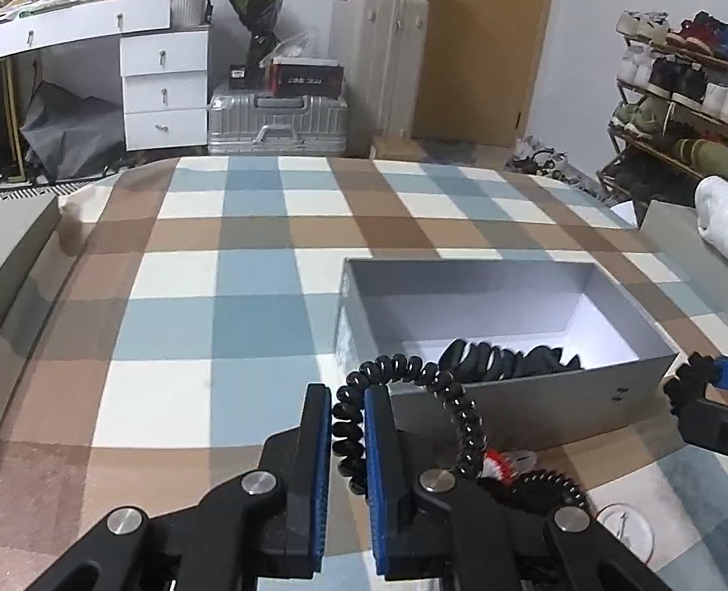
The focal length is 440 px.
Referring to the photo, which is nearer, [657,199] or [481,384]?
[481,384]

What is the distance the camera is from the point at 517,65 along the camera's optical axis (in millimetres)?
2107

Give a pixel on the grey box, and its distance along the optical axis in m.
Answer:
(529, 409), 0.189 m

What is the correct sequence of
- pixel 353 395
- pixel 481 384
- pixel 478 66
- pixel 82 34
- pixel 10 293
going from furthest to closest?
pixel 478 66 → pixel 82 34 → pixel 10 293 → pixel 481 384 → pixel 353 395

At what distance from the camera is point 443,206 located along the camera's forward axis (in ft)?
1.567

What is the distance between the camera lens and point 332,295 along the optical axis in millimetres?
313

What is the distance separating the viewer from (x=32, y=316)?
0.767 ft

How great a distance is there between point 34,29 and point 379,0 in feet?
4.322

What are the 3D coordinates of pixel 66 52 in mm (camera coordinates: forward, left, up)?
(1444, 1383, 1146)

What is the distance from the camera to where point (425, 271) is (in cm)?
24.8

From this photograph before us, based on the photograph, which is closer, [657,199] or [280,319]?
[280,319]

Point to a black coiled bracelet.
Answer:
[403,374]

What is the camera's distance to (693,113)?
3.463ft

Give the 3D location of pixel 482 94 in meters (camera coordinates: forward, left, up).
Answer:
(2.174, -0.671, 1.116)

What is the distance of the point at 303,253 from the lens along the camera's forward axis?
1.167 ft

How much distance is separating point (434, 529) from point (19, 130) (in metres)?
2.044

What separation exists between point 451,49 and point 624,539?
2.315m

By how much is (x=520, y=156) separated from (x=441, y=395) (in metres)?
2.218

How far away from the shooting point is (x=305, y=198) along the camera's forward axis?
44.6cm
